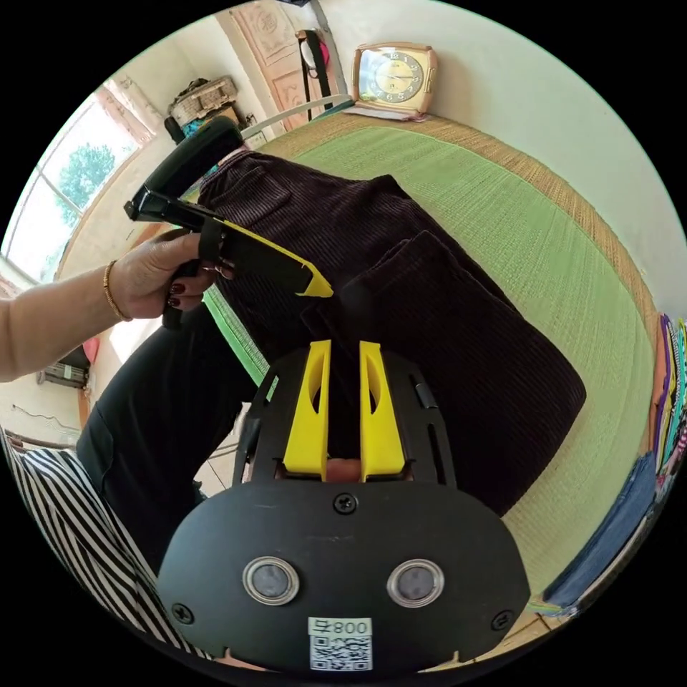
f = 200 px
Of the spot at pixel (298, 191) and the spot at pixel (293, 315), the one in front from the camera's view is the spot at pixel (293, 315).
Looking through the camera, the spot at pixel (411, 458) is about 6.1 cm away.
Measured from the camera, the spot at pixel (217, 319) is 23.2 cm away.
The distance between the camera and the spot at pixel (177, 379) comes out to 21.5 cm.
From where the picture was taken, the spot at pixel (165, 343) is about 21.6 cm away.
